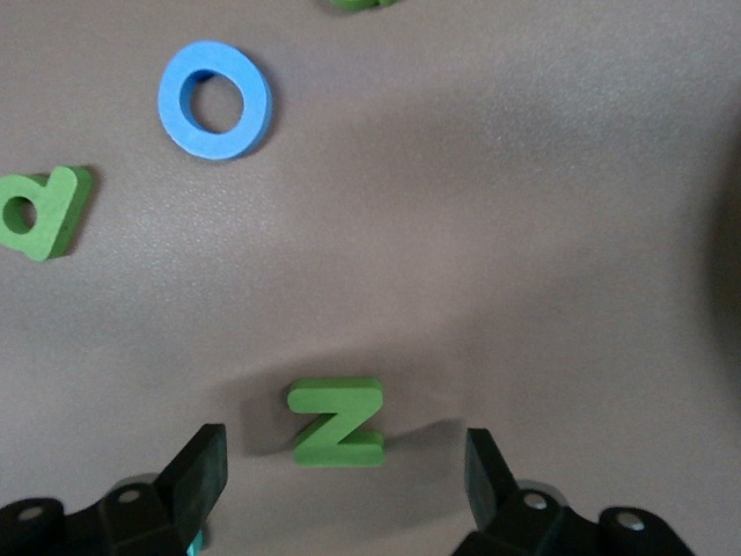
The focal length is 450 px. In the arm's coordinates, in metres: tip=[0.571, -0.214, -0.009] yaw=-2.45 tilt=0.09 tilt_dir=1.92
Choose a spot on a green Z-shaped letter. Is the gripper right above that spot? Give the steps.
Green Z-shaped letter: at (337, 422)
Where the gripper would land: (345, 452)
Offset right in the image ≈ -0.001 m
Offset up in the image ≈ 0.019 m
Image right, in the arm's axes = (cos(yaw), sin(yaw)) = (cos(-2.45), sin(-2.45)) = (-0.770, -0.638)
Image up, in the arm's axes = (-sin(yaw), cos(yaw)) = (0.638, -0.770)
Move = offset right × image right + offset up × image up = -0.001 × (-0.770, -0.638) + 0.019 × (0.638, -0.770) = (0.013, -0.014) m
Goal = tip + move = (0.571, -0.214) + (0.013, -0.014) = (0.584, -0.228) m
Distance to move = √(0.013² + (-0.014)²) = 0.019 m
Lined up (within 0.02 m)? 0.019 < 0.02, so yes
